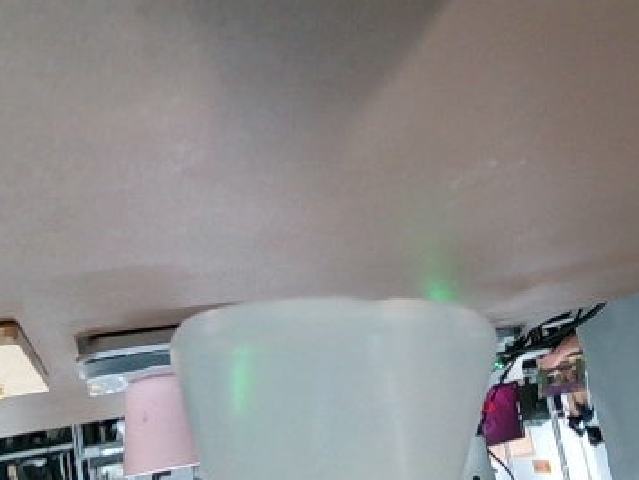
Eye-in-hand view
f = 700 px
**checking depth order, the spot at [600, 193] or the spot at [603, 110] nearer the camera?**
The spot at [603, 110].

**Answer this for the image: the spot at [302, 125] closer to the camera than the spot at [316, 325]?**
Nope.

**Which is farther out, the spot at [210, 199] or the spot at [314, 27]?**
The spot at [210, 199].

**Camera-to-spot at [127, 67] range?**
211 mm.

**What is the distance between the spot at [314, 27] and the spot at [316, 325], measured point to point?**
111 mm.

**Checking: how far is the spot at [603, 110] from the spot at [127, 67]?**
201 mm.

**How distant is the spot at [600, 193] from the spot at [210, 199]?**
254 mm.

